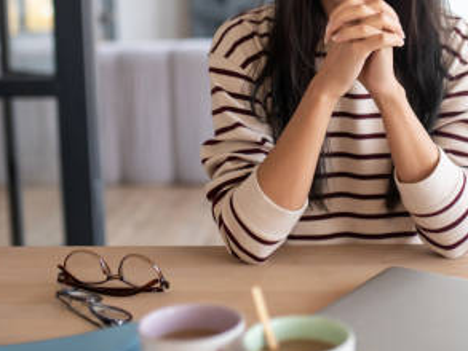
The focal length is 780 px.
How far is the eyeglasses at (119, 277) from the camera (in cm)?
92.8
